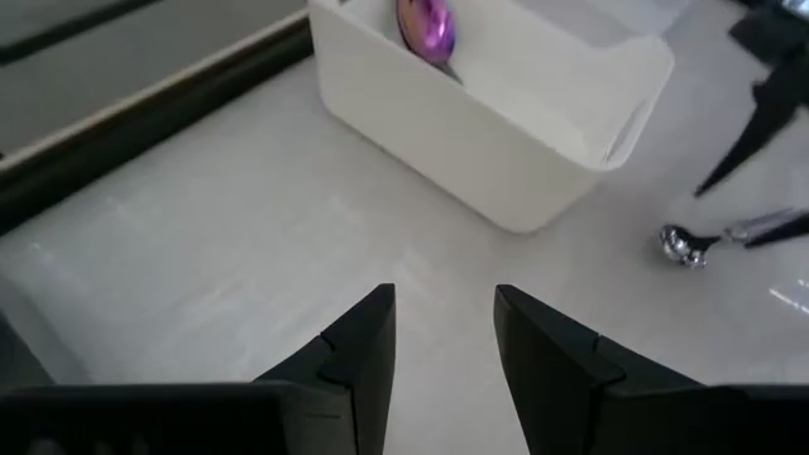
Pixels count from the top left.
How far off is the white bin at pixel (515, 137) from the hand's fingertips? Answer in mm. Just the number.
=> 115
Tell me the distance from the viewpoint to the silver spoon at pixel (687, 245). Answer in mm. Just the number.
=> 271
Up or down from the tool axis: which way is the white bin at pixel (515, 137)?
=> up
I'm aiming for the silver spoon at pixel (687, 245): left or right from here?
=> right
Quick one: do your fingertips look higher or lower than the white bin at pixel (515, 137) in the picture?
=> lower
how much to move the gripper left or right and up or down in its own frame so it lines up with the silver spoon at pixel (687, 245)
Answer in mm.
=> 176 to the right and 46 down
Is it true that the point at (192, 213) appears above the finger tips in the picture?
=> yes
